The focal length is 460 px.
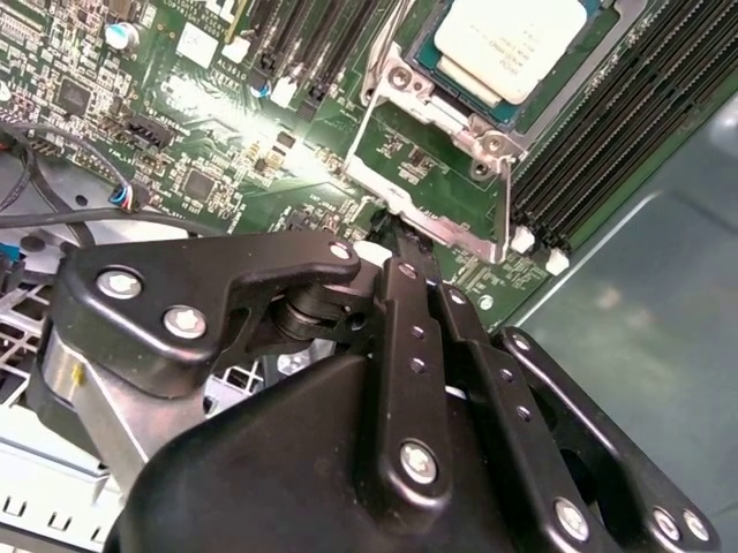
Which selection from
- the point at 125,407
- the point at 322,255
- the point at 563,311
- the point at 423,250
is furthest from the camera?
the point at 563,311

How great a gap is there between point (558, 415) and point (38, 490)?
0.207 meters

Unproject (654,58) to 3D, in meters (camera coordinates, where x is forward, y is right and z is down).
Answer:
(0.173, 0.110, -0.082)

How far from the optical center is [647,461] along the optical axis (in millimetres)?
99

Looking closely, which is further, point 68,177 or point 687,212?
point 68,177

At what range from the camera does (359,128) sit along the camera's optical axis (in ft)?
0.625

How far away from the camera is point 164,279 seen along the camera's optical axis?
0.078 m

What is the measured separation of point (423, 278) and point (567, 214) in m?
0.110

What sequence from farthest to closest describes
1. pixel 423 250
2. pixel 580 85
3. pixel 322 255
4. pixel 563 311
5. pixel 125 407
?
pixel 563 311, pixel 580 85, pixel 423 250, pixel 322 255, pixel 125 407

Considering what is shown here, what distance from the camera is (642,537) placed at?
0.261ft

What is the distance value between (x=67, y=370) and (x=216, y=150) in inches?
5.62

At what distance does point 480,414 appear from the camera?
0.090m

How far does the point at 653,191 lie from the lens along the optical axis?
0.637ft

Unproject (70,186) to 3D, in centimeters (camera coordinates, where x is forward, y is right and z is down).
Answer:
(22.0, -14.4, -4.2)

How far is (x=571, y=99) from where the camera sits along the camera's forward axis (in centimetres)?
18.1

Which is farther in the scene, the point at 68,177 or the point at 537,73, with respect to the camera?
the point at 68,177

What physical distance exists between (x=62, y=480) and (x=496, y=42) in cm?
24.2

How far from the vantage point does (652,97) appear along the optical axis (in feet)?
0.588

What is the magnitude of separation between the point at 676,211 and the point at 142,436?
198 millimetres

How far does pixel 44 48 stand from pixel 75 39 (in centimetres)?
1.4

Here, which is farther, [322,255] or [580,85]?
[580,85]

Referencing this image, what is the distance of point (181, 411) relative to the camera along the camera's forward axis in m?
0.072

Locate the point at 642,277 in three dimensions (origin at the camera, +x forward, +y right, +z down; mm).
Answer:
(178, 108, 2)
